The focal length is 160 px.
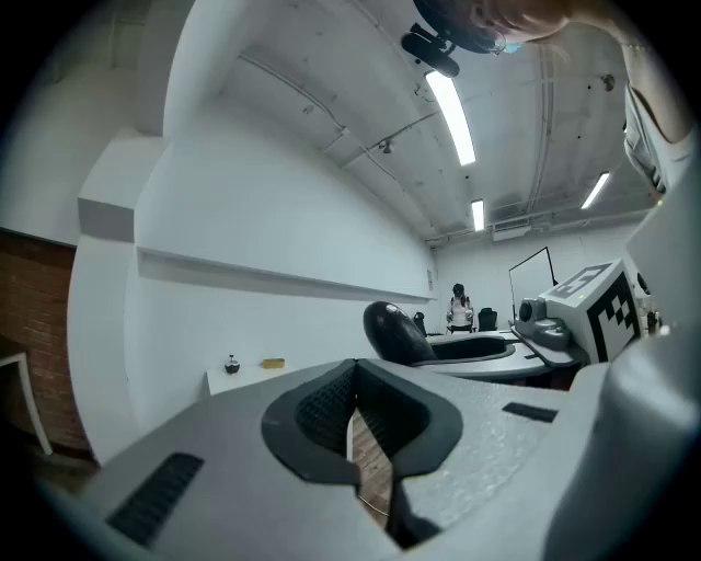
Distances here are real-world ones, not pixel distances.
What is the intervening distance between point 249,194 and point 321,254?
0.838 metres

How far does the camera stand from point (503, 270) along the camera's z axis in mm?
3456

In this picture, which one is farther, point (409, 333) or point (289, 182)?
point (289, 182)

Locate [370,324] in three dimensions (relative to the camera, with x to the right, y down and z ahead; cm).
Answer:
(1.5, 3.8, 13.2)

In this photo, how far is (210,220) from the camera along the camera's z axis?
90.0 centimetres

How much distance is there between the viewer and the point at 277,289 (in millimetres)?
1375

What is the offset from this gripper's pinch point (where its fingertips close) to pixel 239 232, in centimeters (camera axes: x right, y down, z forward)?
(-83.2, -38.6, 94.0)

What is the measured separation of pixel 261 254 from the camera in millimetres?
1159

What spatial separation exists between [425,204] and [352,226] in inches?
80.86

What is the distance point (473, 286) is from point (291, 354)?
4638 mm

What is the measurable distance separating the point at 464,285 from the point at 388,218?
304.2 cm

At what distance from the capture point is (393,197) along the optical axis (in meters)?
2.760

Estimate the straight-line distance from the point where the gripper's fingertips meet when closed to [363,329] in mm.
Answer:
2102

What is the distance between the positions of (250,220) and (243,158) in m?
0.615

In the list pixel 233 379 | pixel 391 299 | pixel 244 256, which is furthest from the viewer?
pixel 391 299

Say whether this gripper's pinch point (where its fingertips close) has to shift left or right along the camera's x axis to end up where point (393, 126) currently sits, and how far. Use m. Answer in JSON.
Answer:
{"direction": "right", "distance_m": 0.489}

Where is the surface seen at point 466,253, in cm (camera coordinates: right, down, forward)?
(321.8, -70.3, 414.4)

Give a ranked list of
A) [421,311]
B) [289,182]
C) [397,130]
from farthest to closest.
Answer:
[421,311], [397,130], [289,182]

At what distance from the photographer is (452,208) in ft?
10.366

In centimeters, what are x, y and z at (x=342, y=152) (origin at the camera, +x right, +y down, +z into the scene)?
(-13.5, -165.8, 187.9)

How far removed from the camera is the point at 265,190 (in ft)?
4.049

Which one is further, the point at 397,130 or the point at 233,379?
the point at 397,130

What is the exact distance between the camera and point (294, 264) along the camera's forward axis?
4.474ft

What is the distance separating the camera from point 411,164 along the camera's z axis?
7.269 feet

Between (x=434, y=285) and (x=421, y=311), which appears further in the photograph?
(x=434, y=285)

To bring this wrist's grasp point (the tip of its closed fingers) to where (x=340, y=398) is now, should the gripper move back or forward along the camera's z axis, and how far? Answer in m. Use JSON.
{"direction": "back", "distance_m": 0.028}

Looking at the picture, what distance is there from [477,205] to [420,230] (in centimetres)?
159.0
